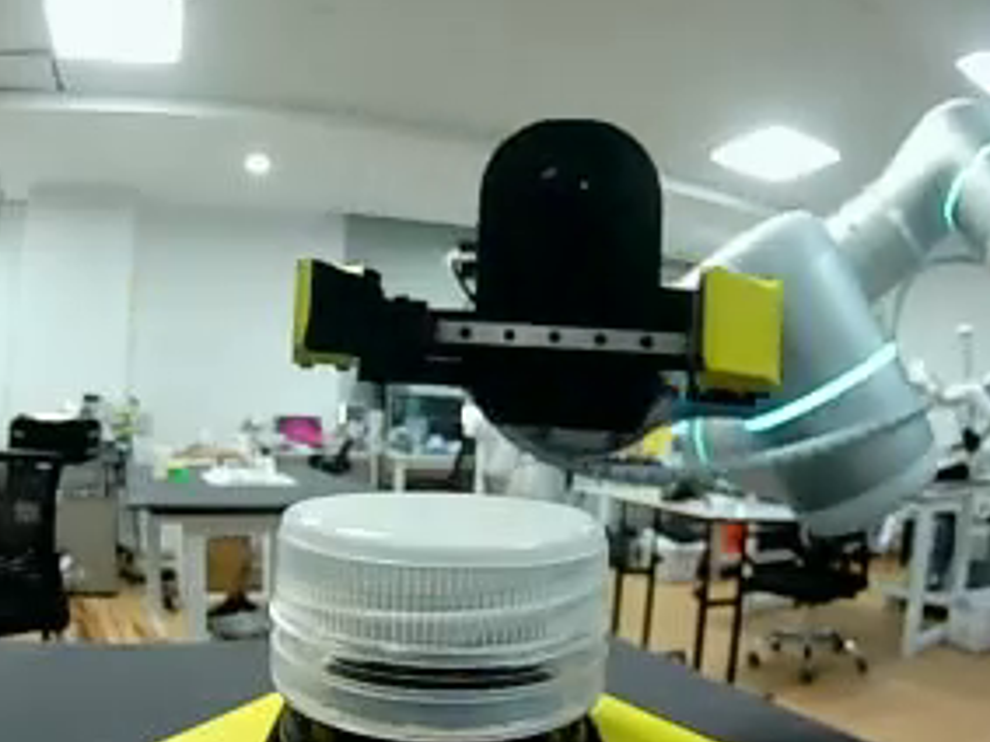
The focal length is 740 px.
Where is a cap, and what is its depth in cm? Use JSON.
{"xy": [442, 621], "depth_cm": 8.2}
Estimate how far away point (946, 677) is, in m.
2.40
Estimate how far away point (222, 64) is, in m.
2.46
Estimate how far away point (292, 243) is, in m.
3.93
